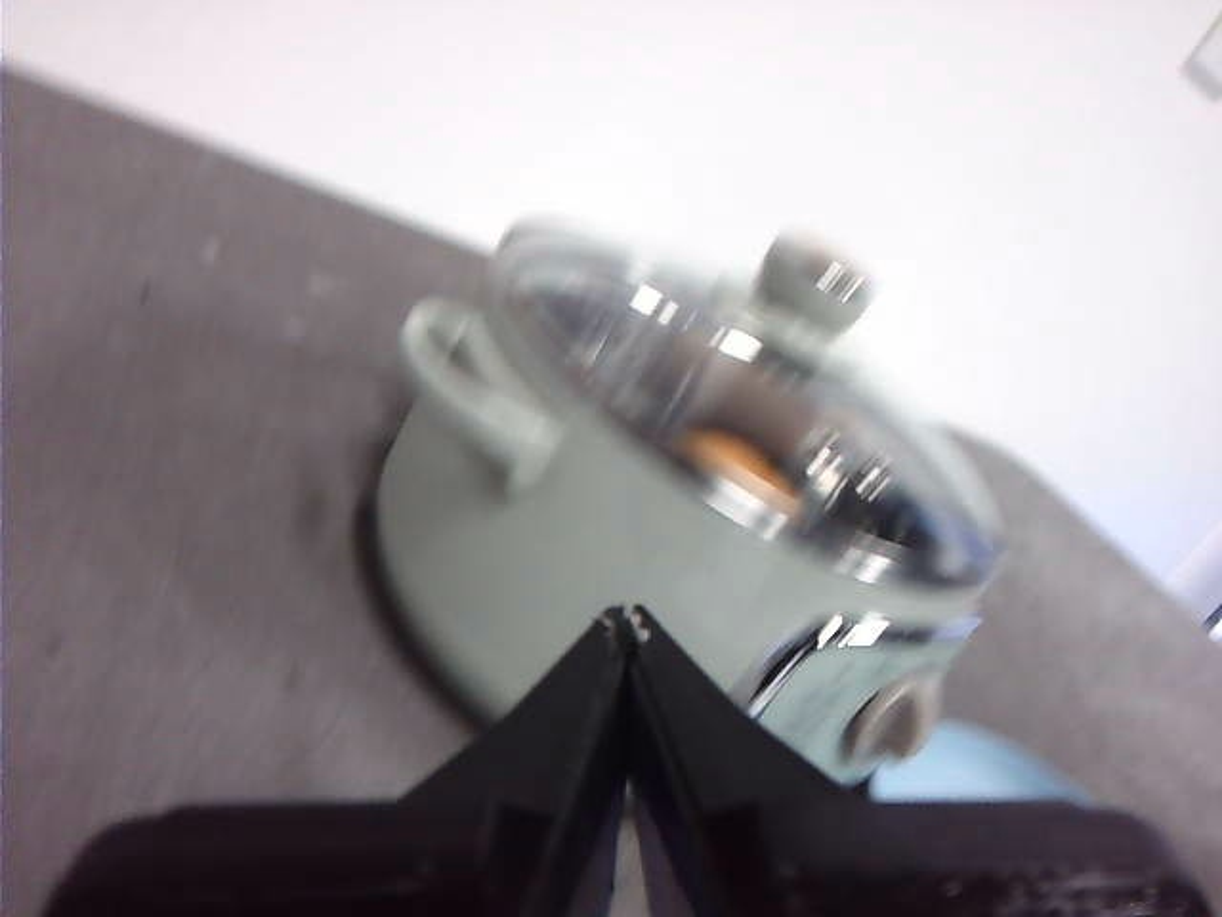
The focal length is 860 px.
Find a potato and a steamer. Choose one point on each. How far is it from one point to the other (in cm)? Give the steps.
Potato: at (736, 453), depth ~ 39.6 cm
Steamer: at (631, 574), depth ~ 26.9 cm
Offset across the image ~ 6.2 cm
Depth offset = 39.6 - 26.9 = 12.7 cm
Straight-line distance = sqrt(offset across the image**2 + depth offset**2) = sqrt(6.2**2 + 12.7**2) = 14.1 cm
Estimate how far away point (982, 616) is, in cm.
66.1
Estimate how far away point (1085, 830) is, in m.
0.055
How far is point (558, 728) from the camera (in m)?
0.092
